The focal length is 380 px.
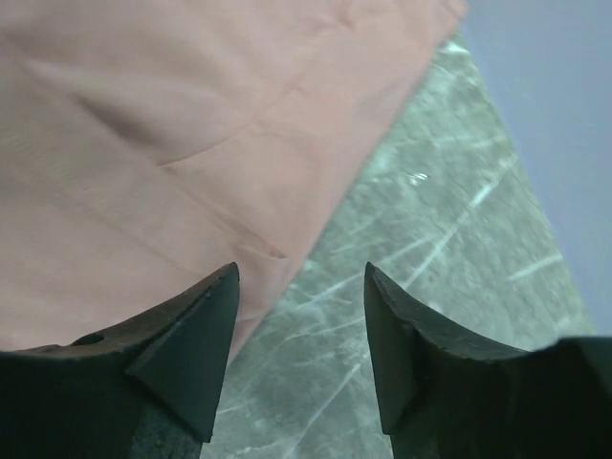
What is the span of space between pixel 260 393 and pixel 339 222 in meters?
0.105

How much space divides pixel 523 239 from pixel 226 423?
24.2 centimetres

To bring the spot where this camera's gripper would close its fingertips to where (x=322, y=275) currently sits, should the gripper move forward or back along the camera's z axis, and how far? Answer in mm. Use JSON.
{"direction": "forward", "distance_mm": 69}

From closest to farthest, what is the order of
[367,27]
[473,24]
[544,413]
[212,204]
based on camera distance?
[544,413] < [212,204] < [367,27] < [473,24]

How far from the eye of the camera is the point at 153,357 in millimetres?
71

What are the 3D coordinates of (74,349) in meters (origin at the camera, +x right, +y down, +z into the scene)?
(-0.044, 0.022, 0.068)

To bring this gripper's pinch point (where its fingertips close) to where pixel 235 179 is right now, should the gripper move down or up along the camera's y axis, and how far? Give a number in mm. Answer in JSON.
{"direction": "up", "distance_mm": 44}

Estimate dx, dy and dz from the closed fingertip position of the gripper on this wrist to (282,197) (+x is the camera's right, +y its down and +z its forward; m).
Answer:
(-0.012, -0.035, 0.059)

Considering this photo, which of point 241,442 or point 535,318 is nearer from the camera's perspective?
point 241,442

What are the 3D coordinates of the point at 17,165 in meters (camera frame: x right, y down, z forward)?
(-0.112, -0.023, 0.141)

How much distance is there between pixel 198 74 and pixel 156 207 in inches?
2.85

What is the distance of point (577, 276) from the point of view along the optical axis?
0.999 ft

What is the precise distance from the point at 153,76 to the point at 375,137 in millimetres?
128

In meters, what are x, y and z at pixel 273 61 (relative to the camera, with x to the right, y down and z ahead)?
(-0.022, -0.092, 0.208)

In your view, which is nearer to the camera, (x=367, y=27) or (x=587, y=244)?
(x=367, y=27)

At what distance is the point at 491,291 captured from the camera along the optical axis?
270 mm

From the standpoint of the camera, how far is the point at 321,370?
8.52 inches

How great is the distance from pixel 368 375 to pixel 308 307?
60 millimetres

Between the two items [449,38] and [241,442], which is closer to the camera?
[241,442]

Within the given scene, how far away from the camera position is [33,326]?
6.23 inches

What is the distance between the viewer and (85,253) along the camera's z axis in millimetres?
162

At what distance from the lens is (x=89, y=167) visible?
15.6cm

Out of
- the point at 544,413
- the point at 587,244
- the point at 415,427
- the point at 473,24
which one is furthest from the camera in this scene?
the point at 587,244

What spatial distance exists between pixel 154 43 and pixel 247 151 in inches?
2.69

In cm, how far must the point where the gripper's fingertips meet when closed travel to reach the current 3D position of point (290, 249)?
6.1

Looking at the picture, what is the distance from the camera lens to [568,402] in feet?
0.112

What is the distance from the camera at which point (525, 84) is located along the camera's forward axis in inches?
9.93
